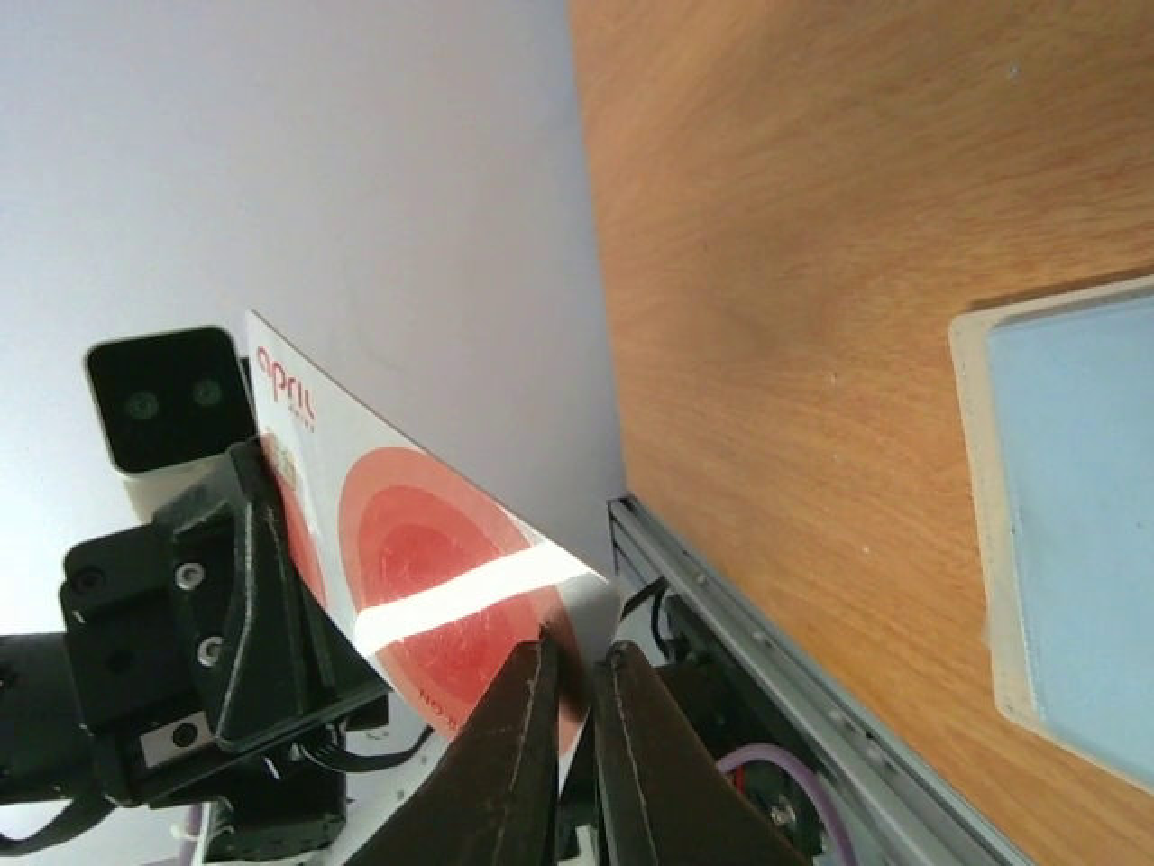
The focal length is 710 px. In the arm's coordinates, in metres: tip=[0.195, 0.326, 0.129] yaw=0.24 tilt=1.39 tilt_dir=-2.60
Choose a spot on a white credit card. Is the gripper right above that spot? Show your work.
White credit card: at (422, 569)
Going straight down, the gripper lands at: (576, 679)
Offset right in the picture ≈ -0.023 m
Offset up in the picture ≈ -0.002 m
Picture right, in the arm's axes = (cos(yaw), sin(yaw)) = (cos(0.24), sin(0.24)) = (0.971, 0.238)
Picture up, in the arm's axes = (-sin(yaw), cos(yaw)) = (-0.238, 0.971)
Move = offset right × picture right + offset up × picture up = -0.023 × (0.971, 0.238) + (-0.002) × (-0.238, 0.971) = (-0.022, -0.007) m
Goal = tip + move = (0.195, 0.326) + (-0.022, -0.007) = (0.173, 0.319) m
Distance to move = √((-0.022)² + (-0.007)²) = 0.023 m
Lined up (within 0.02 m)? 0.023 ≥ 0.02, so no
